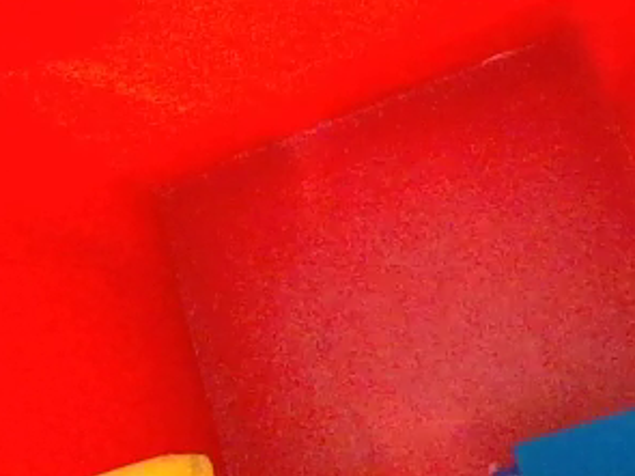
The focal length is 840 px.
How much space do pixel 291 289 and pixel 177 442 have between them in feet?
0.13

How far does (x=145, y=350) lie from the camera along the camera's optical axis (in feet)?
0.51

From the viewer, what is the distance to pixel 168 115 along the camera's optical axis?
15.7cm

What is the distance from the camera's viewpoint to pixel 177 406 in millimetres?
158

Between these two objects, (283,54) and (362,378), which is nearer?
(283,54)

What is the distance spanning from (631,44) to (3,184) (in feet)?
0.34

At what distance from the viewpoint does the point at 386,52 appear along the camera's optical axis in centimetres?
15.6

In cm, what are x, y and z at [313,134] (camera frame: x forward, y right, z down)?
(18.0, -0.1, -2.2)

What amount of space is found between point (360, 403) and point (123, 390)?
4.8 centimetres

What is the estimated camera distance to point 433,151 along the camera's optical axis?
0.17 m

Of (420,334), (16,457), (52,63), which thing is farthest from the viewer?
(420,334)

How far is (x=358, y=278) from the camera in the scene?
6.80 inches

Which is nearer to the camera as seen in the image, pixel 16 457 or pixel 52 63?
pixel 16 457

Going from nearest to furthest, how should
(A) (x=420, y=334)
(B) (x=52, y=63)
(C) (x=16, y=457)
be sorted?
(C) (x=16, y=457) → (B) (x=52, y=63) → (A) (x=420, y=334)

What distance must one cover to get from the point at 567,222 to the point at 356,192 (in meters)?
0.04

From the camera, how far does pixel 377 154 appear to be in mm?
176

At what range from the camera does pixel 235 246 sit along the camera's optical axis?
180mm

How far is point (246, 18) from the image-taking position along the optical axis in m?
0.13

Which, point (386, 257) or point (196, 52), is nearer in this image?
point (196, 52)

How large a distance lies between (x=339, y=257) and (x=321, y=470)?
4.2cm

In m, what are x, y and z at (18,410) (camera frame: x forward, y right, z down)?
(0.113, -0.037, 0.021)

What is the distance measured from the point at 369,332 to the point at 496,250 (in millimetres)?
30

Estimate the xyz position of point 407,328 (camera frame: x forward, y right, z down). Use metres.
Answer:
(0.168, 0.018, 0.018)
